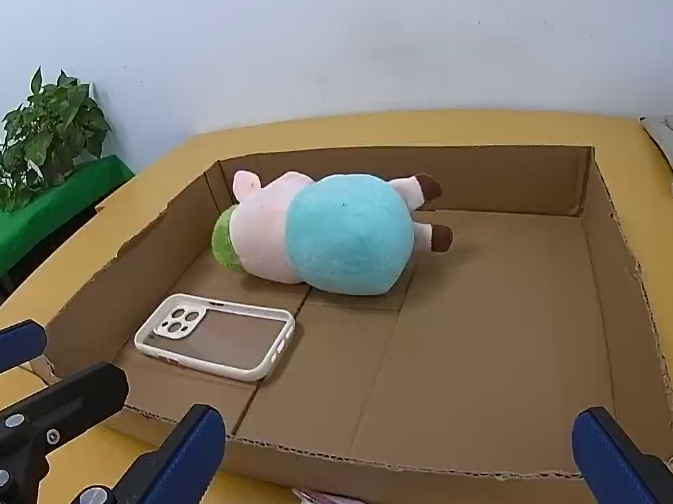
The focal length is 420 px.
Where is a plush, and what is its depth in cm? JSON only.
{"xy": [344, 235], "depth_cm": 31.3}
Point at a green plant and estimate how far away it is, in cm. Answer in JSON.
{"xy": [58, 123], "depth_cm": 83.1}
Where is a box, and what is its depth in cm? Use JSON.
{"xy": [440, 393], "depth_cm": 28.1}
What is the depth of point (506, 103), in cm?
81.6
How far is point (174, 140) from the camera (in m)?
1.024
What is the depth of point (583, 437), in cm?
10.0
